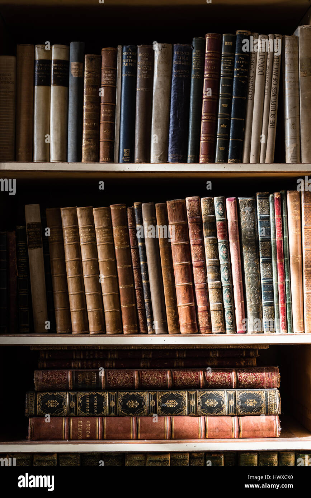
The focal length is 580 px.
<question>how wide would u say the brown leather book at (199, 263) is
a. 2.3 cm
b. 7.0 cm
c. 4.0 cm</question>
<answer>a</answer>
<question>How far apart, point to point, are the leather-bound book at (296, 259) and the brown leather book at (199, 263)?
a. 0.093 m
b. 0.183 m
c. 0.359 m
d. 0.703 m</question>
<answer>b</answer>
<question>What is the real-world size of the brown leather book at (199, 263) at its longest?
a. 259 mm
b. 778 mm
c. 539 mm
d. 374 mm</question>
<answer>a</answer>
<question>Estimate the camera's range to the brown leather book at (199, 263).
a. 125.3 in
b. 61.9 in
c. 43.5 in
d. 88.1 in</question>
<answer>c</answer>
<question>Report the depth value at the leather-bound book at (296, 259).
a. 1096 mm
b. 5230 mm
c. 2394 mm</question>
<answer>a</answer>
